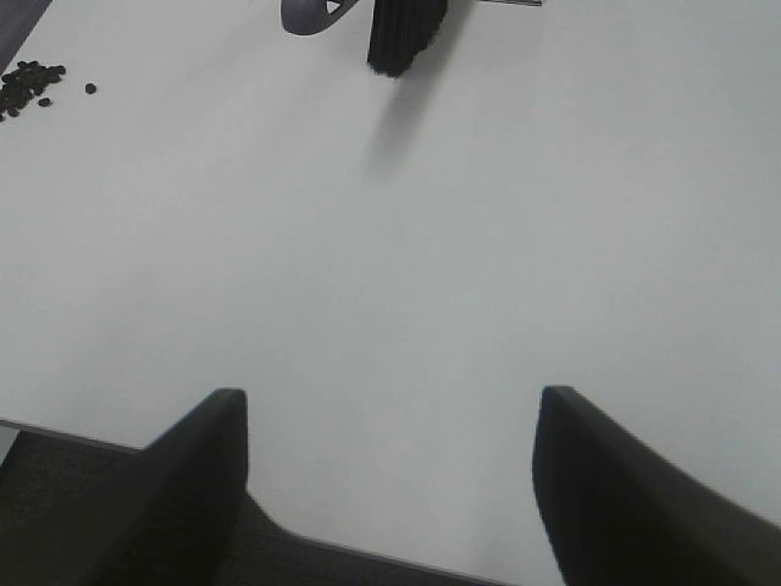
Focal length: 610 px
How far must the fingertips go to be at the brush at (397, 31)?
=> ~43.6 cm.
